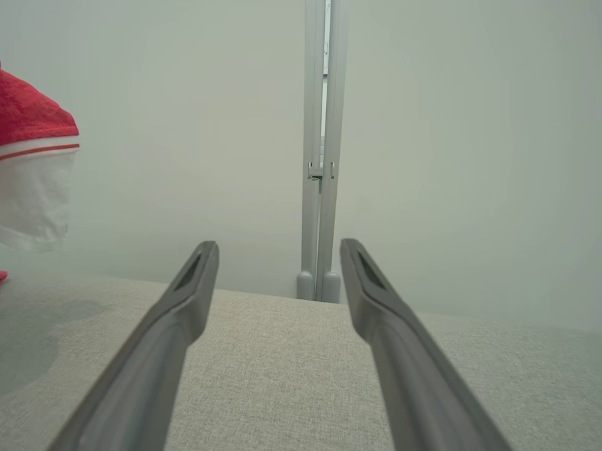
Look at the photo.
- depth of the surface at (446, 246): 57.4 centimeters
- depth of the post @ (319, 156): 54.8 centimeters
- depth of the surface at (414, 19): 46.9 centimeters
- depth of the surface at (11, 314): 34.0 centimeters
- depth of the surface at (195, 118): 56.3 centimeters
- depth of the surface at (62, 19): 52.6 centimeters
